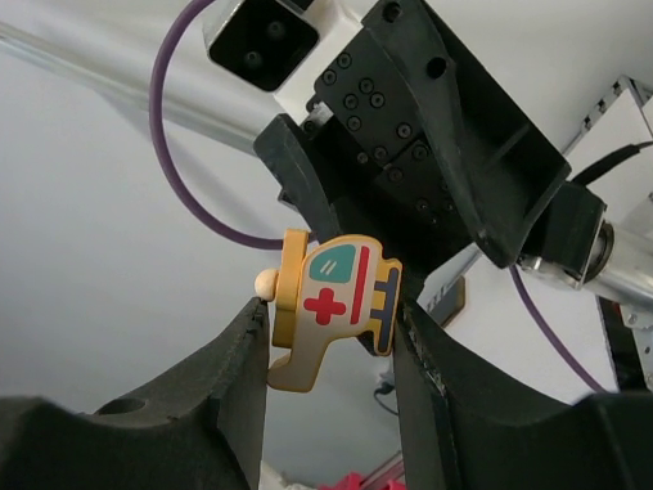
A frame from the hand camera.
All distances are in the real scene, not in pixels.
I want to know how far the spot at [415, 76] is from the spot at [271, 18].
8.1 cm.
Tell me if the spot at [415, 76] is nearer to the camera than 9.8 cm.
No.
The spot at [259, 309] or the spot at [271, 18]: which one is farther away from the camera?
The spot at [271, 18].
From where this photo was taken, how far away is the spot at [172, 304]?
119.6 cm.
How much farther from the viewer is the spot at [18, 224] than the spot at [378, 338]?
94.9 cm.
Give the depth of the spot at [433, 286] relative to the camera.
104.6 cm.
